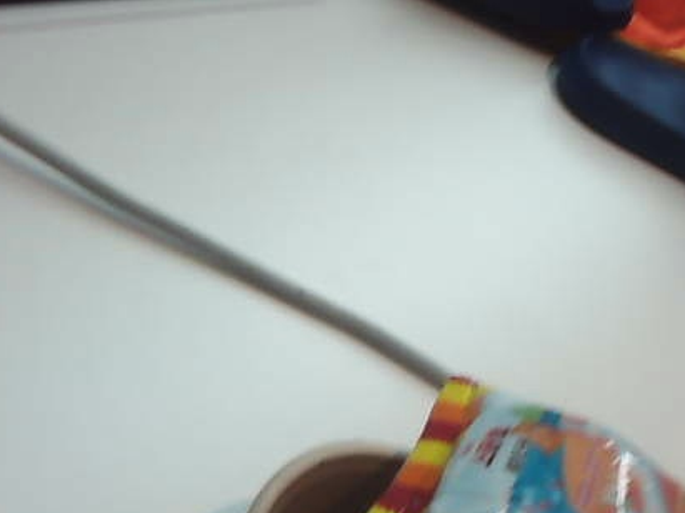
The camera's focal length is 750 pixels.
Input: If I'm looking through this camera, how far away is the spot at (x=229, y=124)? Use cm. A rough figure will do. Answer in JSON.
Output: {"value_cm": 38}
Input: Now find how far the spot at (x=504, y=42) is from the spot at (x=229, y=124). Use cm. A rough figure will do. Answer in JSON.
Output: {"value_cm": 25}
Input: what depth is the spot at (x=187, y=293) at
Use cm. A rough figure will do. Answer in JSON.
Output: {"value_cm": 30}
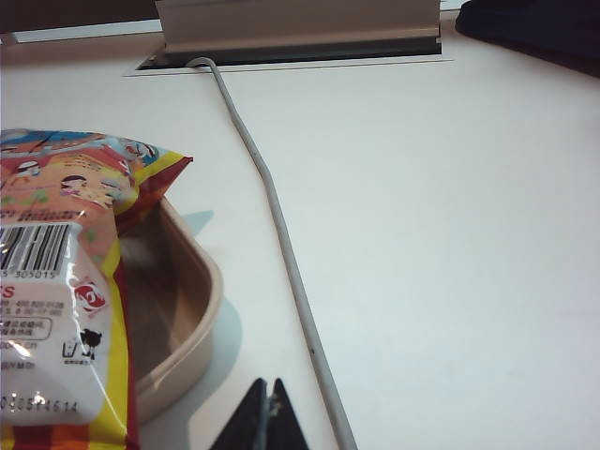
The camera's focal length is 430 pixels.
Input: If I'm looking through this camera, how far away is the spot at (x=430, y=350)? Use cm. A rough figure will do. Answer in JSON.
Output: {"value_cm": 21}
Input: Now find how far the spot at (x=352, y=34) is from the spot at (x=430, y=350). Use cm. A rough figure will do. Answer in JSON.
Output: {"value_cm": 45}
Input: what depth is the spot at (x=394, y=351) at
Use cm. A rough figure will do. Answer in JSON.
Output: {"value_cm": 21}
